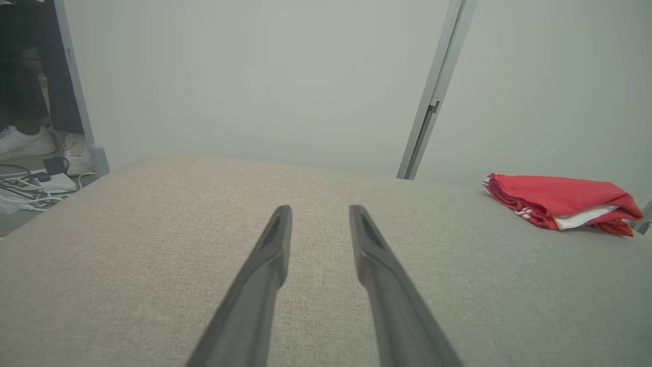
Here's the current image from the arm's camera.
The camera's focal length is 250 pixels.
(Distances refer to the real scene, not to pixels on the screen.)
The vector from point [90, 142] to point [436, 115] has a length of 107 centimetres.
Of point [245, 57] and point [90, 142], the one sitting further away is point [90, 142].
Relative to the camera, point [415, 253] sits at a depth of 29 centimetres.
For point [436, 115] versus point [586, 280], closer to the camera is point [586, 280].
